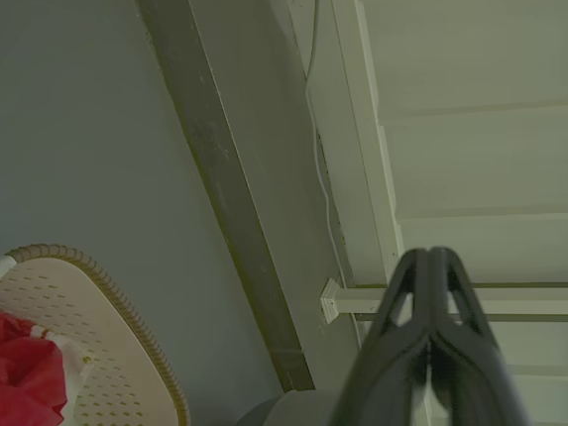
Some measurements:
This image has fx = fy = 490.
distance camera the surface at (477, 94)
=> 34.3 in.
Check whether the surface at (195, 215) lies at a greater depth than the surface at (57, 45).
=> Yes.
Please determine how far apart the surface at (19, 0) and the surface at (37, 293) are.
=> 11.8 in.
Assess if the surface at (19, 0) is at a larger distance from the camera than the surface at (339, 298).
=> No.
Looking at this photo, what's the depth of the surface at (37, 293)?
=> 18.9 in.
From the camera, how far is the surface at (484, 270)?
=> 38.5 in.
